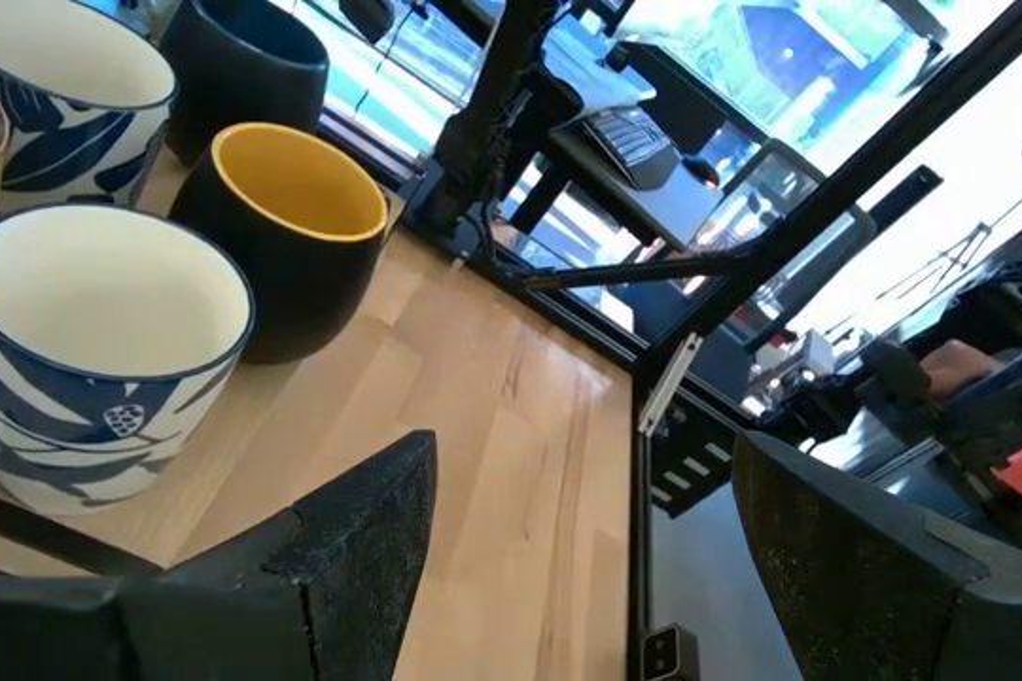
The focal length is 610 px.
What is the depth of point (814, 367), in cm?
184.4
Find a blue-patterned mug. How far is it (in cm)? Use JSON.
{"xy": [93, 341], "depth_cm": 20.4}
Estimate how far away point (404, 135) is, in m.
0.92
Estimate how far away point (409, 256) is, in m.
0.78
